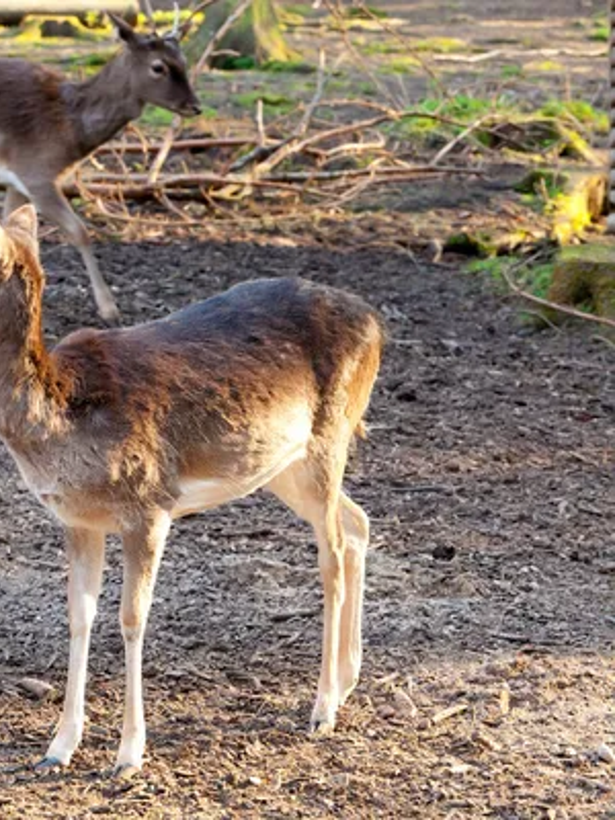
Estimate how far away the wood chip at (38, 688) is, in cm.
1029.7
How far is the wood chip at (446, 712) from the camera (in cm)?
996.1
